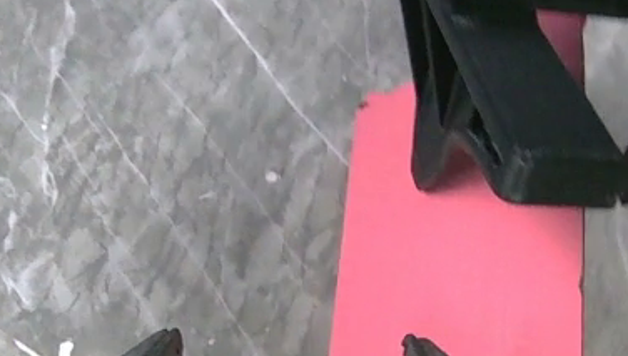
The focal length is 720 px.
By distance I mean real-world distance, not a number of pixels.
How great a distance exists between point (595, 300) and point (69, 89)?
0.250 metres

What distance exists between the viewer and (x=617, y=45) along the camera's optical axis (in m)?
0.325

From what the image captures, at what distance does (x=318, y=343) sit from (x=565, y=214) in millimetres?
120

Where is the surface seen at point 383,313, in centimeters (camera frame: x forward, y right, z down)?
(23.2, 2.3, 4.4)

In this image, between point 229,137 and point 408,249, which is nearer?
point 408,249

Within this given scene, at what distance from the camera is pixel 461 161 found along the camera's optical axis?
9.15 inches

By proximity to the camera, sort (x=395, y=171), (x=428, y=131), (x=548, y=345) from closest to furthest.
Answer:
1. (x=548, y=345)
2. (x=428, y=131)
3. (x=395, y=171)

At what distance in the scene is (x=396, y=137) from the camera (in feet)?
0.853

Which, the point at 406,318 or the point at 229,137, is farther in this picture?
the point at 229,137

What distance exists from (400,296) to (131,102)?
170 millimetres

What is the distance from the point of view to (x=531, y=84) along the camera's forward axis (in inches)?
5.43

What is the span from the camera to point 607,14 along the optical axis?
0.164 m

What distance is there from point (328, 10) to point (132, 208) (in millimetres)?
128

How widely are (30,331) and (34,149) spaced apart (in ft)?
0.278

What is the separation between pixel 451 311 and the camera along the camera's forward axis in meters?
0.213

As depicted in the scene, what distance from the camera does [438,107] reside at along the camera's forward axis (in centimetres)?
20.5

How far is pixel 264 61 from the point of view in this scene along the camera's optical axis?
0.339 m

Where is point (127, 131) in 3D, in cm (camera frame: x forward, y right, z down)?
(33.0, -8.4, -2.0)

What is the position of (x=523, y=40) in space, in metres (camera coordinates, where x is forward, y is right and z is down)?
(0.152, 0.043, -0.028)

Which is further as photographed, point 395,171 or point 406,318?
point 395,171

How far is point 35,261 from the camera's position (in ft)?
1.010

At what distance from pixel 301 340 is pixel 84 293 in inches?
3.71

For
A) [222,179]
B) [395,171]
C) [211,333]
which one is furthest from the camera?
[222,179]
